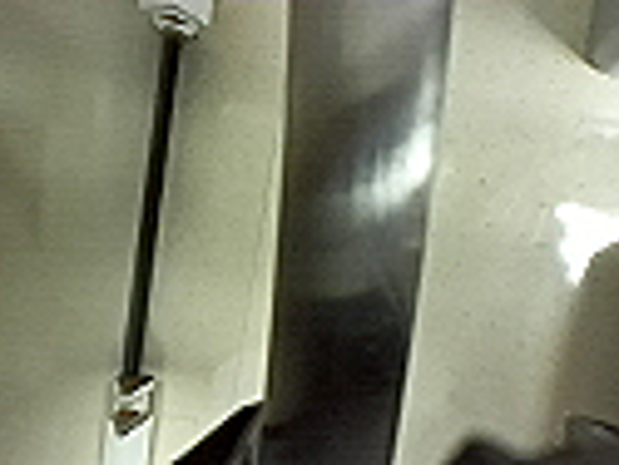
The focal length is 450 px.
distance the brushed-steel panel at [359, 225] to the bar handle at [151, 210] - 67.7 centimetres
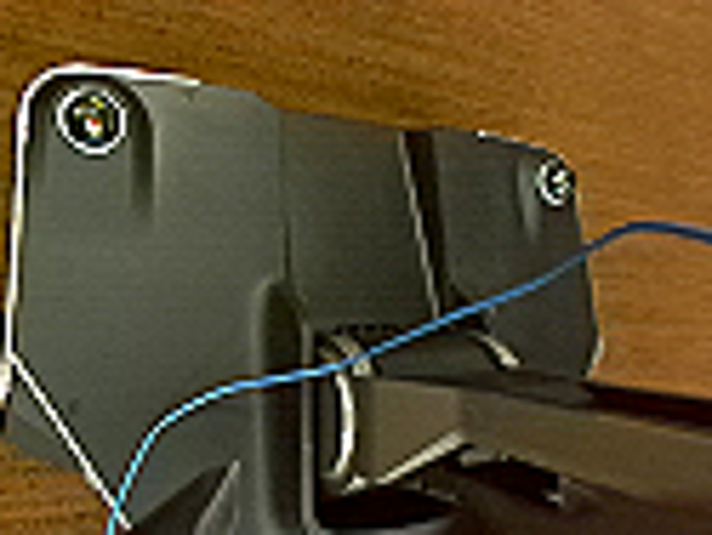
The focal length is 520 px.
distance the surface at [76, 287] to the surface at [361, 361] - 23.2 centimetres
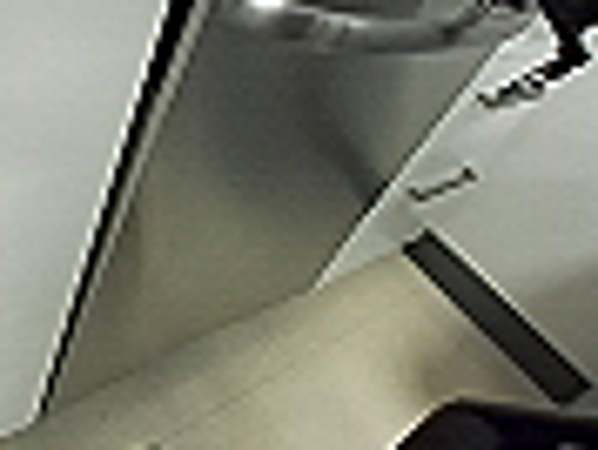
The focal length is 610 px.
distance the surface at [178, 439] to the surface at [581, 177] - 98.4 centimetres
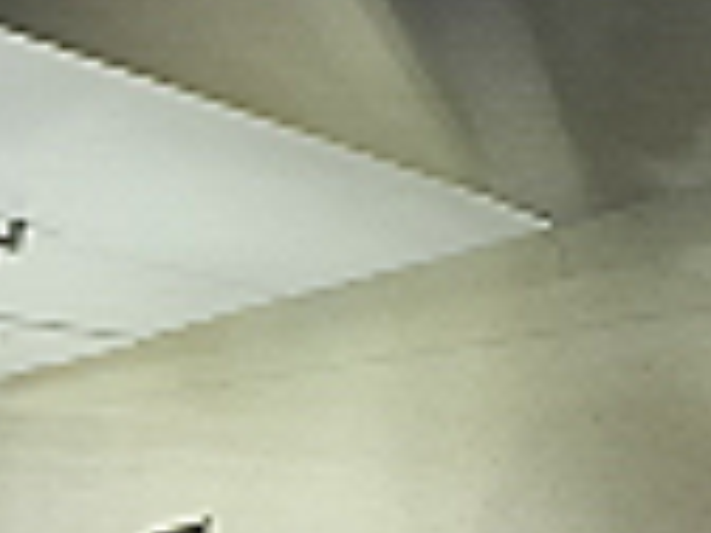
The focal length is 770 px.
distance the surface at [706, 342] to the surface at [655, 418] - 9.7 centimetres
